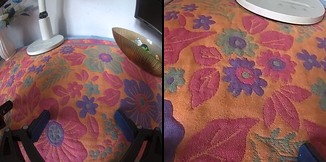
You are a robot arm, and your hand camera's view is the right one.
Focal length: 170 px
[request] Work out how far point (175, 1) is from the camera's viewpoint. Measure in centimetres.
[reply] 24.0 centimetres, roughly.
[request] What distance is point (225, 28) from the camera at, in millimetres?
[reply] It's about 190 millimetres away.
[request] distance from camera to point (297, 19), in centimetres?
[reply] Around 21.0 centimetres.
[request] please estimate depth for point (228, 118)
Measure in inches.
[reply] I'd estimate 4.7 inches.
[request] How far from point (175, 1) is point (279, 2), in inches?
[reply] Approximately 6.6 inches.
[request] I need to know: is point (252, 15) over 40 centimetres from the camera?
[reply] No.
